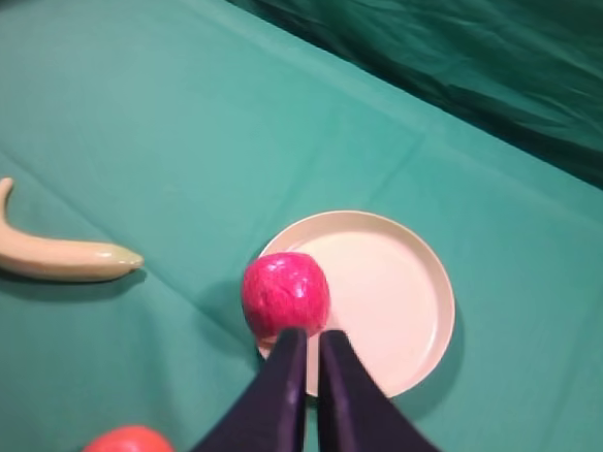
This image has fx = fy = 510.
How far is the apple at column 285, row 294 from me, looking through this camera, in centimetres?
Looks like 40.1 centimetres.
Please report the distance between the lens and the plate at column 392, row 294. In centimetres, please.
Maybe 47.8 centimetres.
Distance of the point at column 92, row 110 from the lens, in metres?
Close to 0.610 metres.
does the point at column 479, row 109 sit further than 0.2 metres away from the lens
yes
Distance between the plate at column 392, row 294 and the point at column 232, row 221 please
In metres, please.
Approximately 0.174 metres.
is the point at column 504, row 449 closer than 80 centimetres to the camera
yes
